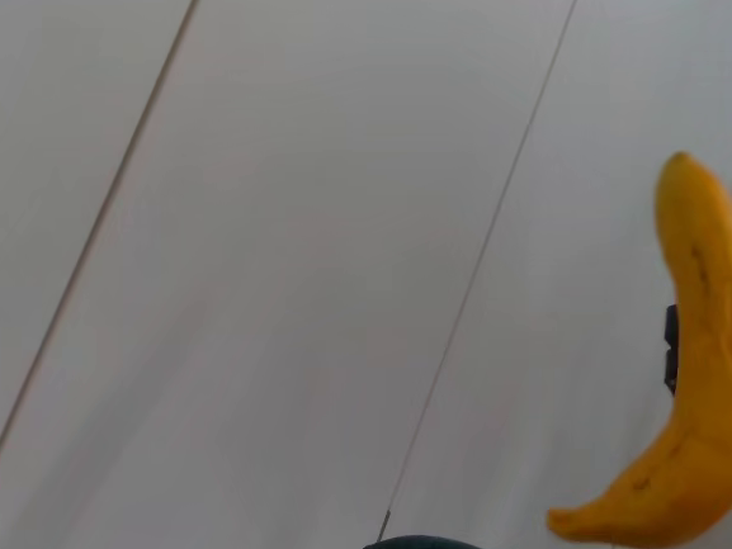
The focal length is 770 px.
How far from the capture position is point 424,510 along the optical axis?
0.710 m

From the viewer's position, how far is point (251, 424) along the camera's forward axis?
0.494 meters

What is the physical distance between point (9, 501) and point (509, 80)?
48.7 centimetres

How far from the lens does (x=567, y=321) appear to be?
876 mm

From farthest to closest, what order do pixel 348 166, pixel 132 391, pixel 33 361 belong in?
pixel 348 166 → pixel 132 391 → pixel 33 361

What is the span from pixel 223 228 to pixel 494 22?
0.307 m

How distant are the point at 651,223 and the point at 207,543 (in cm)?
76.2

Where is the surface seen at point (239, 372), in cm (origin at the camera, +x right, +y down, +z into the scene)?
(-7.8, 6.0, 47.4)

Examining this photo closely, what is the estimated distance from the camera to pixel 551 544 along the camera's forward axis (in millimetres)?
1002

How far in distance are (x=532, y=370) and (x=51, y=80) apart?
611 mm

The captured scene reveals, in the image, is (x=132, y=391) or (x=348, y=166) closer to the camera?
(x=132, y=391)

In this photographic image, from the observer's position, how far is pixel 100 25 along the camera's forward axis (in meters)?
0.353

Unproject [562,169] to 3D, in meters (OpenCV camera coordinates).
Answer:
(0.196, -0.105, 0.776)

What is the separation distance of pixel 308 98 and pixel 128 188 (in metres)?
0.135

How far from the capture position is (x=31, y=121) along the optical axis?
33.8 cm

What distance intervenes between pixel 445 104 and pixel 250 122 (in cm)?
20.0

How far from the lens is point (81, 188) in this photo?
36.3cm

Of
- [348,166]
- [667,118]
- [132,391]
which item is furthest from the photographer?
[667,118]

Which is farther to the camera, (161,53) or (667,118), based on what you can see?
(667,118)

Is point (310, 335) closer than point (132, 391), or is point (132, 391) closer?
point (132, 391)

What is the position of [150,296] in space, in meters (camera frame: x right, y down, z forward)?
(-0.114, 0.011, 0.408)

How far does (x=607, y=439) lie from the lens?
1.089 metres

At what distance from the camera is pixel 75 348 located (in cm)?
38.0
